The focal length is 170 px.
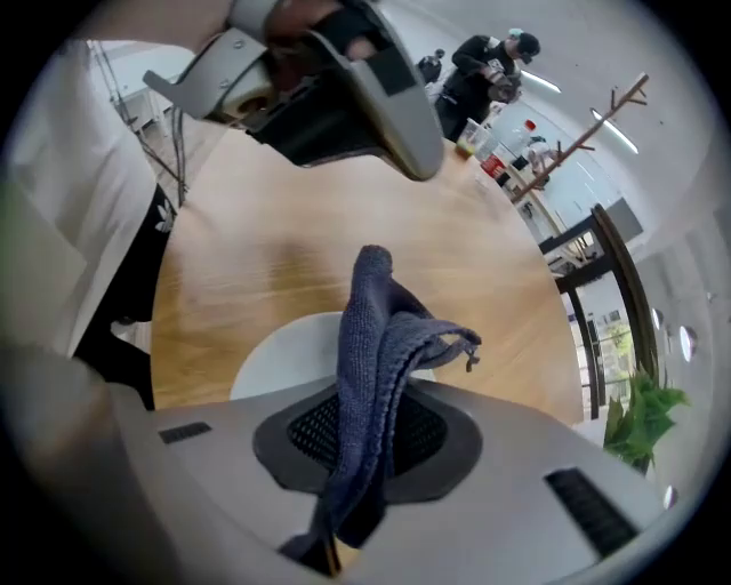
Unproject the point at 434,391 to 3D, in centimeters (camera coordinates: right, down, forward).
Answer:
(3.3, 5.0, 7.7)

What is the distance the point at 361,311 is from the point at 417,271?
112mm

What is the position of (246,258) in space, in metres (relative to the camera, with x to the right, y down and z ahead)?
(-0.104, -0.028, 0.127)

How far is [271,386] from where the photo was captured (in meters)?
0.097

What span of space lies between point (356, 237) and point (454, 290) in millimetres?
125

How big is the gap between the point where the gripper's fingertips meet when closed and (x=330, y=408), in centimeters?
3.4

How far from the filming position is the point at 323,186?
186 mm

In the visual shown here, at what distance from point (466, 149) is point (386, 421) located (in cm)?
70.0

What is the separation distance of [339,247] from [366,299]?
8.7 cm

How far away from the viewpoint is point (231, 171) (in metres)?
0.153

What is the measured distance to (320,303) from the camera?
0.135 meters

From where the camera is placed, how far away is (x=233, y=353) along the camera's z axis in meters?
0.101

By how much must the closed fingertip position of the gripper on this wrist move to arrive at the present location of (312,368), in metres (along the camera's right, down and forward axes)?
(-0.032, 0.000, 0.005)

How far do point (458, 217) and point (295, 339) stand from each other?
29.4cm

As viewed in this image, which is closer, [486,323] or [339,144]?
[339,144]

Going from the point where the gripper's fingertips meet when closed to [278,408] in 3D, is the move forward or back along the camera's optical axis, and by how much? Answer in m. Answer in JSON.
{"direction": "back", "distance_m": 0.046}

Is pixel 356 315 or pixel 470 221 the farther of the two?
pixel 470 221

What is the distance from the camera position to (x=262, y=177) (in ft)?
0.535

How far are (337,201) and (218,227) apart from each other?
12.7cm

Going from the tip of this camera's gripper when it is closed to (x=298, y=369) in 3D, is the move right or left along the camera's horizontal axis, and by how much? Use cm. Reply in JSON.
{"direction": "left", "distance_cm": 4.1}

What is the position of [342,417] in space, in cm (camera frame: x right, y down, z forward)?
(-1.3, 6.3, 7.5)

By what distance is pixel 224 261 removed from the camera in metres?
0.120

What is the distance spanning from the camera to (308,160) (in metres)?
0.099

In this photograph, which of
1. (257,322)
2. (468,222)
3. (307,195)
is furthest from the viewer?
(468,222)

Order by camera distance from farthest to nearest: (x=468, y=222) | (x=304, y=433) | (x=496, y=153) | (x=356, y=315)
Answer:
(x=496, y=153), (x=468, y=222), (x=356, y=315), (x=304, y=433)

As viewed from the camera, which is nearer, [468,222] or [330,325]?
[330,325]

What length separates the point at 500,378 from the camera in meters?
0.167
